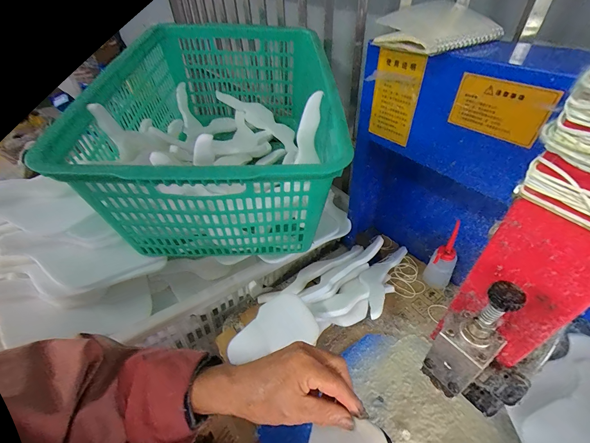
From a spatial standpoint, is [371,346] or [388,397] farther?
[371,346]

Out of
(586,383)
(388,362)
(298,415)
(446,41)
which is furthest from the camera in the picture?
(388,362)

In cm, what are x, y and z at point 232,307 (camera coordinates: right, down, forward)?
(-14.6, 20.3, 63.0)

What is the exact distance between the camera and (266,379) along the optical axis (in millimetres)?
263

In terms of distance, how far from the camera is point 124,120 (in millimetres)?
533

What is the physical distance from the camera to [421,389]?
44.9 cm

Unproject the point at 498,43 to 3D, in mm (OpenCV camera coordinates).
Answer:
(273, -239, 360)

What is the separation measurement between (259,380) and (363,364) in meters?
0.290

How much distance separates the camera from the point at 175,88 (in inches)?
28.63

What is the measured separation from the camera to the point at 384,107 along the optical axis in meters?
0.433

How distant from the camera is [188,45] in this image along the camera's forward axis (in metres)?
0.705

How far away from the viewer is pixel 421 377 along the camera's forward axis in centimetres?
46.4

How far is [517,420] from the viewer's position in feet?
1.236

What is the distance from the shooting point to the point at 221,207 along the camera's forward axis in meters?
0.385

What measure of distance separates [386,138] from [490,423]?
475 millimetres

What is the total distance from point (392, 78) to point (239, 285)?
45.2 cm

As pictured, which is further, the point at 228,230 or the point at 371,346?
the point at 371,346

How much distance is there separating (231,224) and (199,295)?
0.585 ft

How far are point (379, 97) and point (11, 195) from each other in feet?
2.086

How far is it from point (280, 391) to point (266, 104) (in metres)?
0.757

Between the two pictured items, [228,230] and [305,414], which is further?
[228,230]

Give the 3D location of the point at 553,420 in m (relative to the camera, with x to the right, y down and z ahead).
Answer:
(0.345, 0.265, 0.358)

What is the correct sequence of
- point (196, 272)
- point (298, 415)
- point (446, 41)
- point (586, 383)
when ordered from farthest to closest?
point (196, 272)
point (586, 383)
point (446, 41)
point (298, 415)
